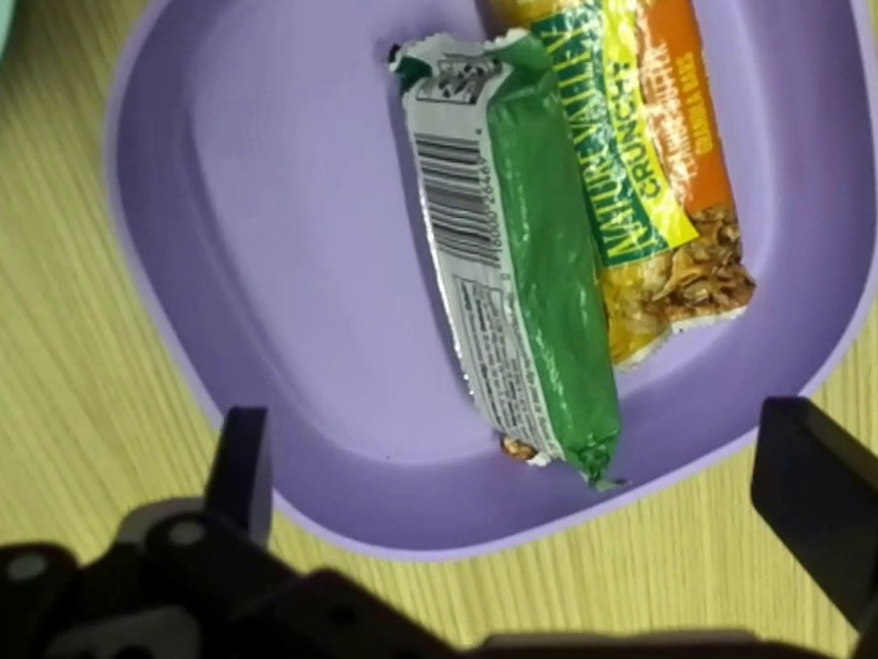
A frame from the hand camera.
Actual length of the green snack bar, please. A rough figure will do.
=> 4 in
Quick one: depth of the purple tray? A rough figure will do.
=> 10 in
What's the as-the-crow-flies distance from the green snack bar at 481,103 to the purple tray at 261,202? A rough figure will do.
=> 3 in
